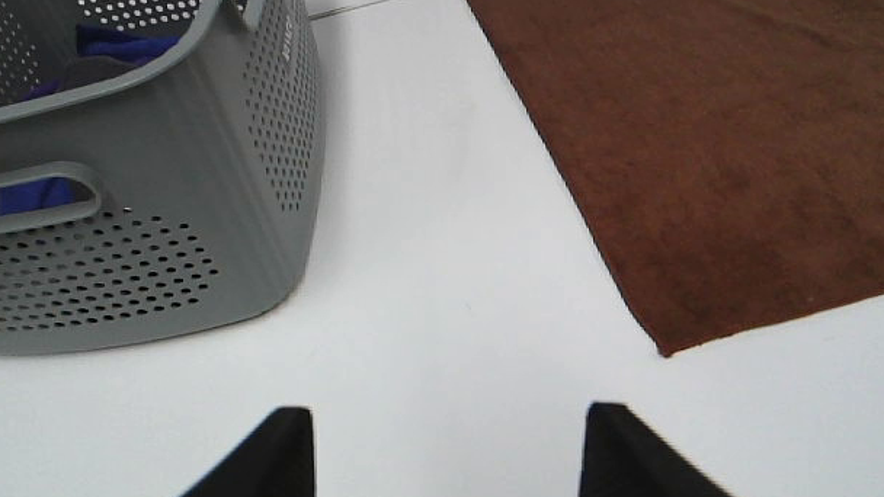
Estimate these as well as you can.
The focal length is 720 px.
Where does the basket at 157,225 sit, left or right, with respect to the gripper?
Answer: The basket at 157,225 lies to the gripper's left.
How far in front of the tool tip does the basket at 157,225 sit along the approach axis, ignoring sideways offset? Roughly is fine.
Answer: The approach-axis offset between the TCP and the basket at 157,225 is 10in.
